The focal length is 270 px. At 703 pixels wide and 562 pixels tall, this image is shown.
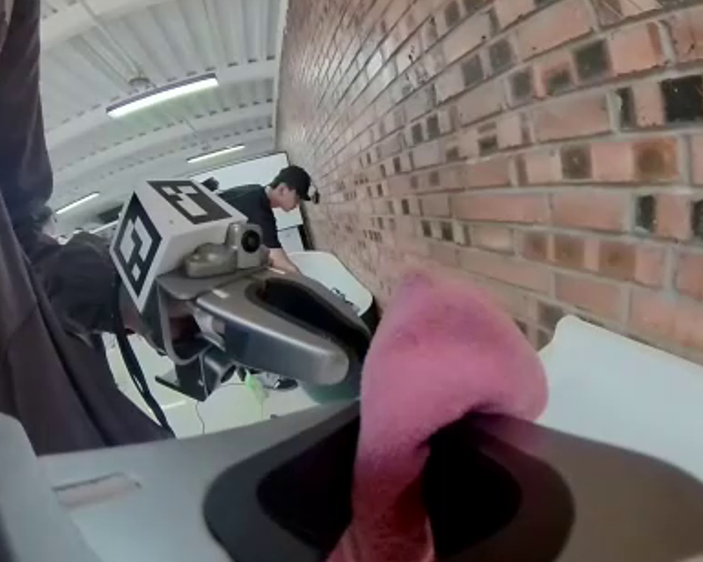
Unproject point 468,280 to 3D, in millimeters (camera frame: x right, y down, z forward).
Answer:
(268, -1, 598)

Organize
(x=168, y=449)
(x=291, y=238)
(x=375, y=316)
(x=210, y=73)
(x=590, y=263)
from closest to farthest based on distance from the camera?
(x=168, y=449), (x=590, y=263), (x=375, y=316), (x=210, y=73), (x=291, y=238)

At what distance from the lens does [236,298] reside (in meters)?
0.173

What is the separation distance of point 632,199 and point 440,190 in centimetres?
41.1

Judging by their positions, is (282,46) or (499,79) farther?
(282,46)

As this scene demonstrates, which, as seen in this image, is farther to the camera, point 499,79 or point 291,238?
point 291,238

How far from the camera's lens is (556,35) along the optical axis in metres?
0.211

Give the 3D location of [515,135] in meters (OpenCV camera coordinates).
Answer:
(0.245, -0.222, 0.341)

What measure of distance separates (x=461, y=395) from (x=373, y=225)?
108.0 centimetres

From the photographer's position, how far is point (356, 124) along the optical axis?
3.086 feet

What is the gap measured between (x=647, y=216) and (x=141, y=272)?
46.8 centimetres

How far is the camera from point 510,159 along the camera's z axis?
369 millimetres

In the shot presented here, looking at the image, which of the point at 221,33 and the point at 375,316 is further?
the point at 221,33

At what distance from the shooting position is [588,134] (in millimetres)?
234

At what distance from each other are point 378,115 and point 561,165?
615 mm

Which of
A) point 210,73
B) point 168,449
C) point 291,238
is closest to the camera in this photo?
point 168,449

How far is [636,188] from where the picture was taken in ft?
0.662

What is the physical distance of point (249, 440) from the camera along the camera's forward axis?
7.1 centimetres

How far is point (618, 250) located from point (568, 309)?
132mm

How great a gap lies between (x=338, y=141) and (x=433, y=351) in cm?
131.9

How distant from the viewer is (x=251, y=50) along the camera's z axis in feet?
8.573

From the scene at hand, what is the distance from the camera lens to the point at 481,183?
1.490 ft

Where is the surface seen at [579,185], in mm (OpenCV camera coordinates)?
(292, -124, 272)
